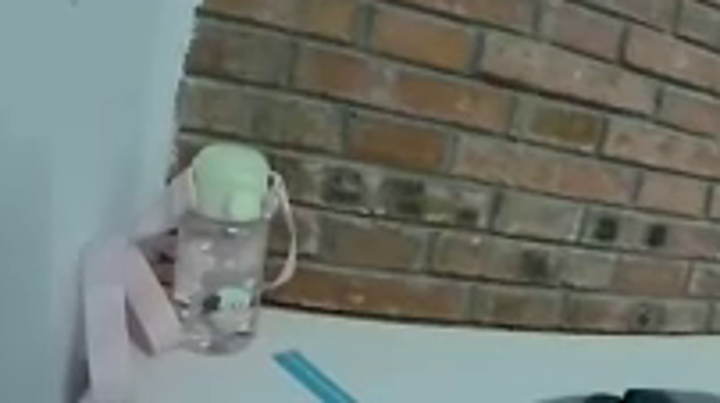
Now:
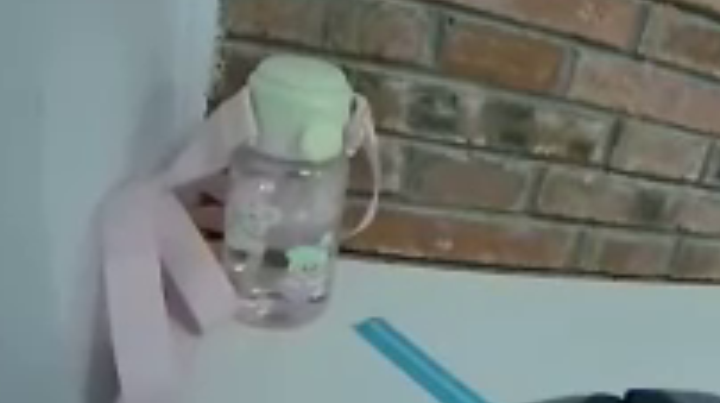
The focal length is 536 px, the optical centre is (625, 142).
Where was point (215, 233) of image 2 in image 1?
[168, 282]
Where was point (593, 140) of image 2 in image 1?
[477, 209]
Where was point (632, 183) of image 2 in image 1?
[516, 245]
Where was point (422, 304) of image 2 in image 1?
[337, 348]
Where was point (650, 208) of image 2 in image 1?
[534, 266]
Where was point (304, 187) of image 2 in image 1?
[233, 243]
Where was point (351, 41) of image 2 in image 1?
[275, 133]
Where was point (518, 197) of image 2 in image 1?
[416, 258]
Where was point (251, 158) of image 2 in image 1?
[192, 220]
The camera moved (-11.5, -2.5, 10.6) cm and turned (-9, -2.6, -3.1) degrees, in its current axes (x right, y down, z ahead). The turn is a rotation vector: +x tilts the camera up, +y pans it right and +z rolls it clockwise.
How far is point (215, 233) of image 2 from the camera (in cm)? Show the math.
Match in image 1: (168, 282)
Lens distortion: too large to triangulate
Depth by eye ≈ 33.6 cm
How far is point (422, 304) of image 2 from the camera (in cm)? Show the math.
Match in image 1: (337, 348)
Lens distortion: too large to triangulate
Depth by eye ≈ 42.9 cm
